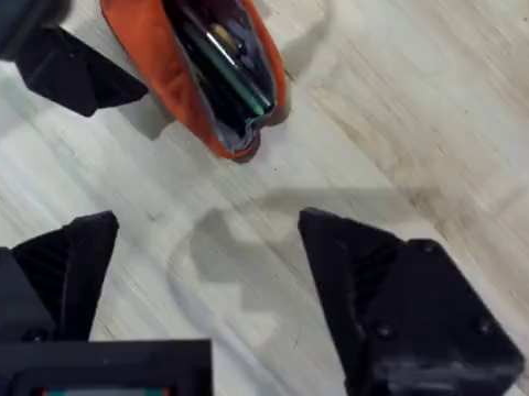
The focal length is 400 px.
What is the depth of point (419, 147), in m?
0.399
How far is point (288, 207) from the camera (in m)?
0.420
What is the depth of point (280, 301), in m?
0.424
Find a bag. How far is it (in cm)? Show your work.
Position in the image: (198, 45)
Endpoints: (156, 92), (260, 21)
Size in pixels = sqrt((260 - 156)**2 + (92 - 21)**2) = 126 px
Physical size ~ 11.4 cm
Distance from the camera = focal length * physical size / size in pixels = 400 * 11.4 / 126 = 36.2 cm
